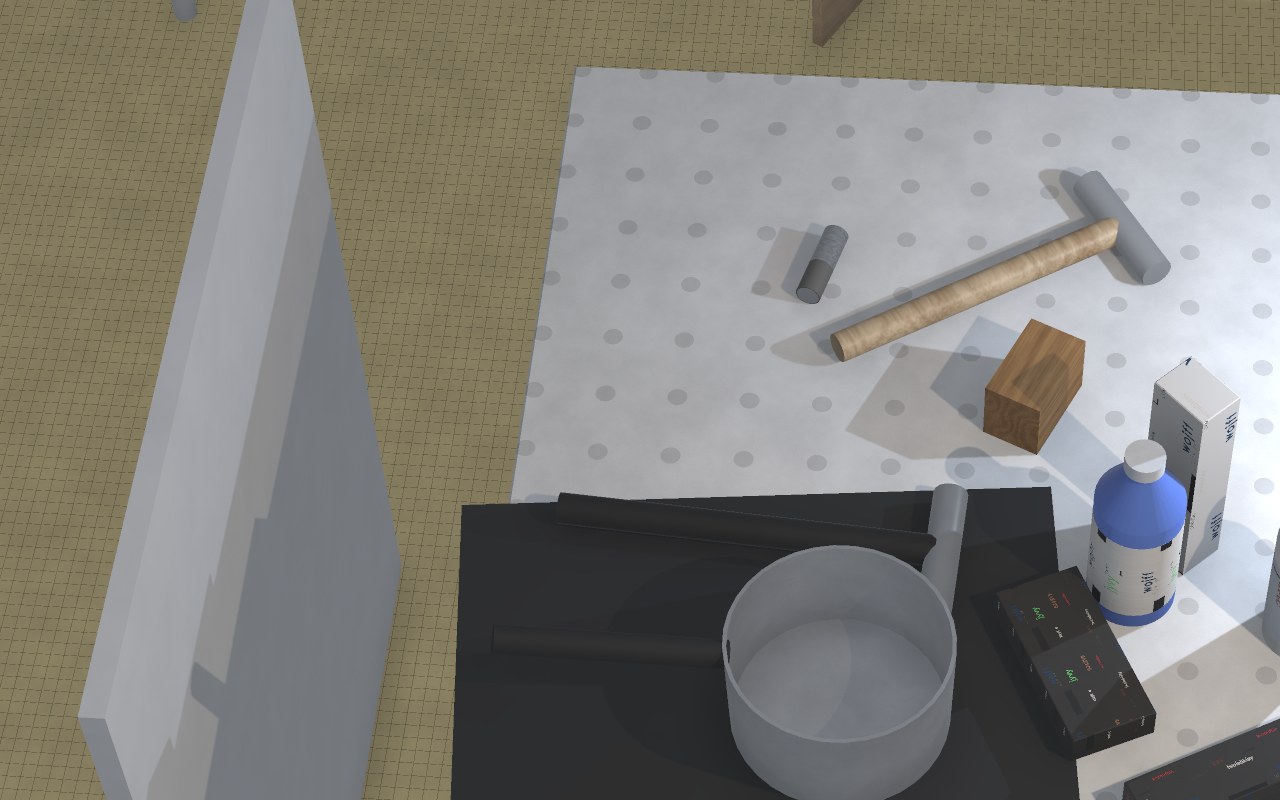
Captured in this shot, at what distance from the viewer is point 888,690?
99.01 inches

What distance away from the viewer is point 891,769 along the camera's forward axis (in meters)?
2.43

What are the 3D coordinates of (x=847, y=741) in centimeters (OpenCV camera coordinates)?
(14.7, 24.2, 238.5)

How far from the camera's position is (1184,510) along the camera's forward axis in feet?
8.06

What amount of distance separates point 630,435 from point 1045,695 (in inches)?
16.08

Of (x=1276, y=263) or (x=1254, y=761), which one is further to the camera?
(x=1276, y=263)

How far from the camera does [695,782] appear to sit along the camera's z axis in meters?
2.48

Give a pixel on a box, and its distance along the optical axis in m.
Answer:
(1074,663), 2.492 m

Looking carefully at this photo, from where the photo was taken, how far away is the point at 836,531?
257.8 centimetres

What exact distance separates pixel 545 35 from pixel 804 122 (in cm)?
123.1

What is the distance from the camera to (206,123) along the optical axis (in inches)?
157.33

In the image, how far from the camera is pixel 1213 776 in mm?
2420

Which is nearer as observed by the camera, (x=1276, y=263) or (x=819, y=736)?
(x=819, y=736)

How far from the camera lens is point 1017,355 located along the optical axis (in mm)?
2632

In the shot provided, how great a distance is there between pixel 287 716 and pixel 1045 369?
819 millimetres

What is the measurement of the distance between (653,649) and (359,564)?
96.7cm

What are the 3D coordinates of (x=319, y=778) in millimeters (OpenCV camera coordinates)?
(-305, 360, 3202)
